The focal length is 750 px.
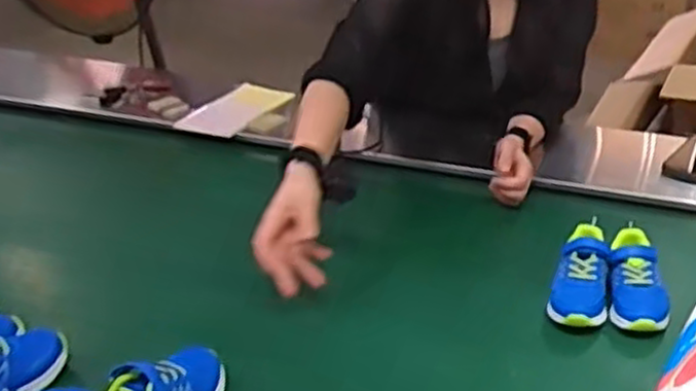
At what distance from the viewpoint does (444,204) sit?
49.83 inches

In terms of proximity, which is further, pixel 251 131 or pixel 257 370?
pixel 251 131

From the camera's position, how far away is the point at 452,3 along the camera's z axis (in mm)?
1295

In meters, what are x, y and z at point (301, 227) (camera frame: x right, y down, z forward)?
(-0.051, 0.042, 0.954)

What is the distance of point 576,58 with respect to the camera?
4.416 ft

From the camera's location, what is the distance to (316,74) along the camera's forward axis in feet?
3.784

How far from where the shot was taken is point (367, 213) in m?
1.254

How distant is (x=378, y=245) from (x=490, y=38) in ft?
1.329

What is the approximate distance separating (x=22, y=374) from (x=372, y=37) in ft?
2.203

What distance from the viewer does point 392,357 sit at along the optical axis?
2.798 ft

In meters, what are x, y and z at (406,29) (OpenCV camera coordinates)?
(0.106, -0.269, 1.289)

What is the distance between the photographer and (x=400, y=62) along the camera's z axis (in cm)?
132.5

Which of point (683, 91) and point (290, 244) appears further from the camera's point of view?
point (683, 91)

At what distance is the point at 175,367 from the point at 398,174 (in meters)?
0.568

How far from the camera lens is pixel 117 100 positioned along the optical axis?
1.635 metres

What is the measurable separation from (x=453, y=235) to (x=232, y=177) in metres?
0.514

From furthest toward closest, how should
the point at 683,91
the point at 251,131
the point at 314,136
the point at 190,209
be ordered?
the point at 683,91 > the point at 190,209 > the point at 251,131 > the point at 314,136

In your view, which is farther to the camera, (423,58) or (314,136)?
(423,58)

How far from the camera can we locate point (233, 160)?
155.3cm

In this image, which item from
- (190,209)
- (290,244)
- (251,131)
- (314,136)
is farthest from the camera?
(190,209)

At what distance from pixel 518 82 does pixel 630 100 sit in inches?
40.43

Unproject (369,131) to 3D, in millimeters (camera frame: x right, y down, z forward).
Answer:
(46, -108, 1342)

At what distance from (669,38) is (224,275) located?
4.809 feet
